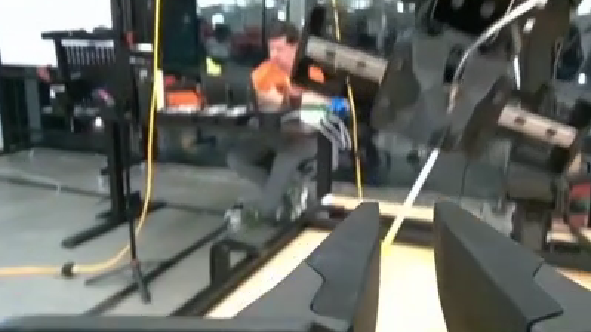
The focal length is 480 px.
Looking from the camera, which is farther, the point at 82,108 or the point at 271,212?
the point at 271,212

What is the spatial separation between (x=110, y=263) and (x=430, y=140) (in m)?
2.91

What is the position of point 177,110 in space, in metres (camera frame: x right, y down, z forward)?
(-0.614, -0.296, 2.620)

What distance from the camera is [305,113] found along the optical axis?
8.374 feet

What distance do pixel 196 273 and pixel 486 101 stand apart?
2.59 metres

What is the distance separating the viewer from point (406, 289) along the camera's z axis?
62.6cm

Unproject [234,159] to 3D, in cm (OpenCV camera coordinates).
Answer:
(-39.3, -4.8, 330.0)

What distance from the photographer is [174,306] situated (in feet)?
7.83

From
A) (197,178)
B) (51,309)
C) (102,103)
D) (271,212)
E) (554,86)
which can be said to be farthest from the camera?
(197,178)

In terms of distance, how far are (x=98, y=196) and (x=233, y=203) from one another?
44.87 inches

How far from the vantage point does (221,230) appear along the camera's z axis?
3263 millimetres

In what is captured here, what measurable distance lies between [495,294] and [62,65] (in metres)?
3.07

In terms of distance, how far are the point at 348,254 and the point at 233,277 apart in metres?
0.60

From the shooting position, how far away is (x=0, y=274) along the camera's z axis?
278.9cm

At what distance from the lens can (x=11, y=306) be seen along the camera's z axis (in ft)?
8.06

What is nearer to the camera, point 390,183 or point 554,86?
point 554,86

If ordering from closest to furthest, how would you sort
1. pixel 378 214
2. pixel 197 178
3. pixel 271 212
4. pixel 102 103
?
pixel 378 214
pixel 102 103
pixel 271 212
pixel 197 178

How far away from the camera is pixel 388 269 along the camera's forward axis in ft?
2.24

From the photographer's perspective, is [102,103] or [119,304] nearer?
[119,304]

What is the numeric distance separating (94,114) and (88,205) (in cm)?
129.9

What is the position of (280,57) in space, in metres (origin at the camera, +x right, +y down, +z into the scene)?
(-0.073, -0.587, 2.588)

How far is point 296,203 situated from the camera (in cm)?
335.6

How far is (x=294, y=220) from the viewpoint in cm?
83.2
